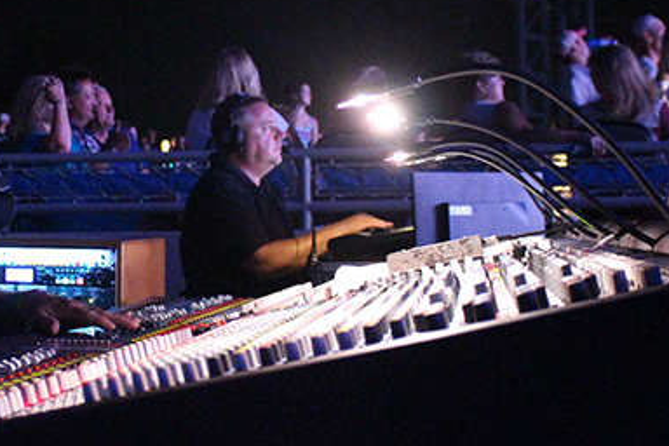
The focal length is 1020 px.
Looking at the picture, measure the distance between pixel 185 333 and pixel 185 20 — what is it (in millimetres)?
11513

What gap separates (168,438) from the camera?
2.31 feet

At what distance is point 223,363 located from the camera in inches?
31.8

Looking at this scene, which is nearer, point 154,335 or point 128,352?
point 128,352

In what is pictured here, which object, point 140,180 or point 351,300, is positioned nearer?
point 351,300

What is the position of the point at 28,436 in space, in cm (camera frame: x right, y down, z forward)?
(-22, 15, 70)

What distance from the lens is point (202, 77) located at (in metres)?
12.8

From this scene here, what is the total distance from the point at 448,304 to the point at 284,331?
19 cm

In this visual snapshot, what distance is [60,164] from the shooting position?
537cm

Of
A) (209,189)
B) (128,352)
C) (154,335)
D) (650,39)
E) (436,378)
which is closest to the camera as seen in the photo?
(436,378)

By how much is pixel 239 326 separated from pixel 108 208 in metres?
4.04

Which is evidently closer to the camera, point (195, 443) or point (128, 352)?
point (195, 443)

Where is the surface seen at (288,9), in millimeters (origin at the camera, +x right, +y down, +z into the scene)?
(-599, -2757, 13177)

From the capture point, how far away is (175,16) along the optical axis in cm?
1245

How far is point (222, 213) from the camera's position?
368 centimetres

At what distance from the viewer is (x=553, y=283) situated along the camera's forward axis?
982 mm

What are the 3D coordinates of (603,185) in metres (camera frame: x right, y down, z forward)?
(1.33, -0.19, 5.34)

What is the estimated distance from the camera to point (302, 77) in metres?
13.4

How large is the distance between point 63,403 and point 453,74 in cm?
67

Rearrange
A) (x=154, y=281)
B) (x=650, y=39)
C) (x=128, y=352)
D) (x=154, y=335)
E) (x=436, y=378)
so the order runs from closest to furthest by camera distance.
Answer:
(x=436, y=378), (x=128, y=352), (x=154, y=335), (x=154, y=281), (x=650, y=39)

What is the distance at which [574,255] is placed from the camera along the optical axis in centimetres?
142

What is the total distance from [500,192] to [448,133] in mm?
279

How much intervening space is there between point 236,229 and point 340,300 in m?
2.28
